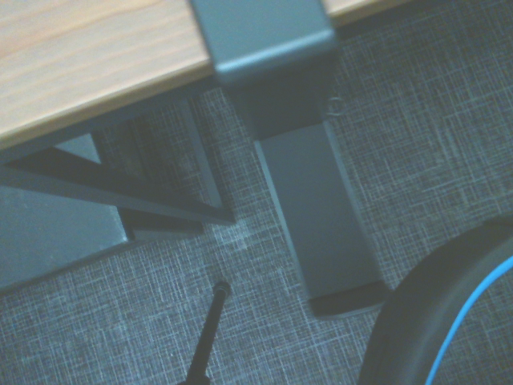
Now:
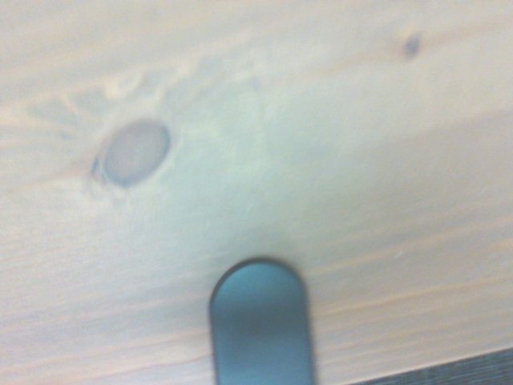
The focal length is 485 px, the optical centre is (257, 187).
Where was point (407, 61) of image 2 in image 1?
out of view
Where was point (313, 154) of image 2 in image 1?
out of view
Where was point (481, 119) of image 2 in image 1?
out of view
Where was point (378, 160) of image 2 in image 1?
out of view
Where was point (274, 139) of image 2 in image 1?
out of view
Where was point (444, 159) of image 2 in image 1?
out of view
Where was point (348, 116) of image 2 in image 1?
out of view
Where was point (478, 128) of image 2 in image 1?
out of view
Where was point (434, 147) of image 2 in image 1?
out of view
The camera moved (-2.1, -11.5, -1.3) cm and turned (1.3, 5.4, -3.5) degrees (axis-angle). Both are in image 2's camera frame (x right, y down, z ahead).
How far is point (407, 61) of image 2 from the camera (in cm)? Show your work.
Match in image 1: out of view, so can't triangulate
Estimated depth ~ 18.0 cm
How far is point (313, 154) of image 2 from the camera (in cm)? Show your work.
Match in image 1: out of view, so can't triangulate
Estimated depth ~ 18.0 cm
